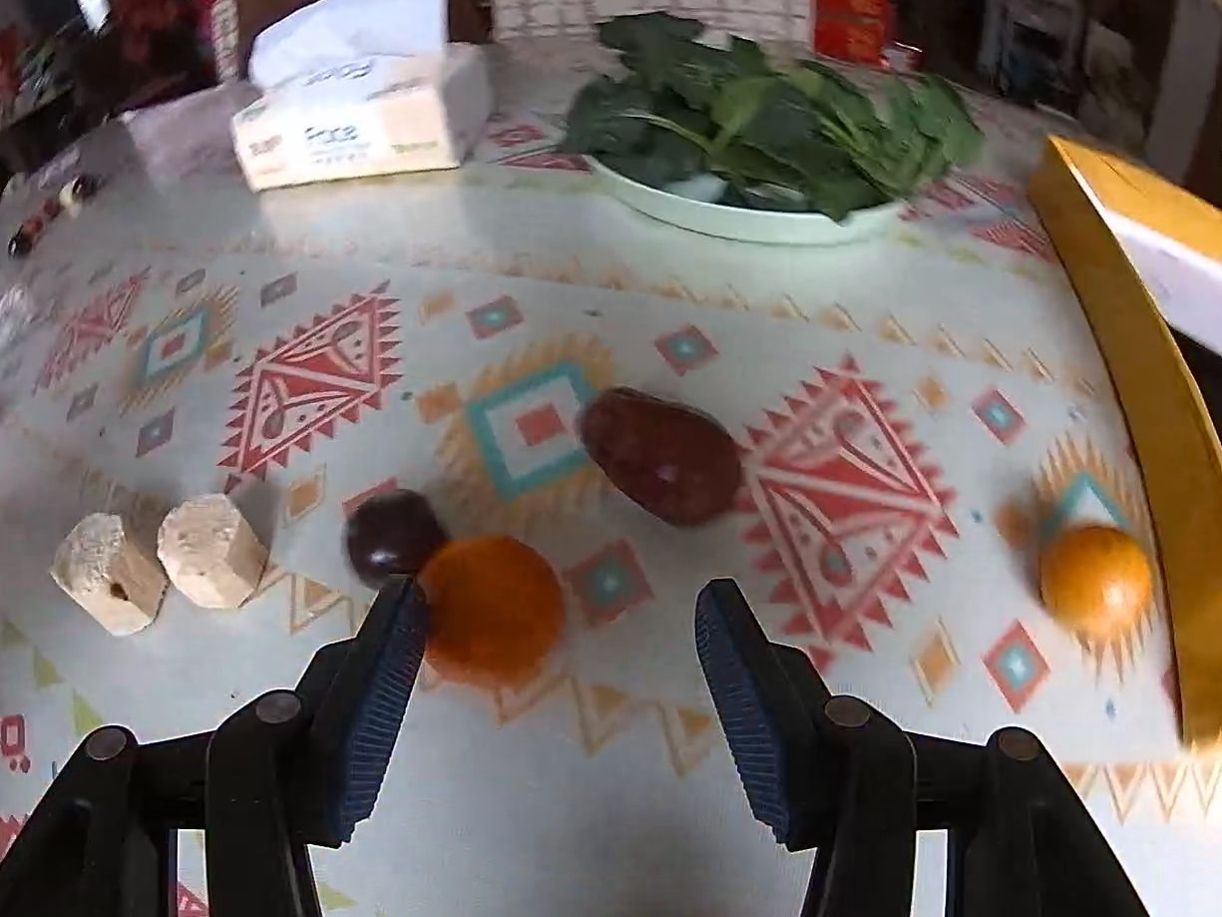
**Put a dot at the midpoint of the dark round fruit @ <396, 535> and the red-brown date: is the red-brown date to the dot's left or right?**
Right.

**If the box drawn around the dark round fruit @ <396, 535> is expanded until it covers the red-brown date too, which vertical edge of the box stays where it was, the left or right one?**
Left.

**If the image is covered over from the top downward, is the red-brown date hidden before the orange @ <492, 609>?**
Yes.

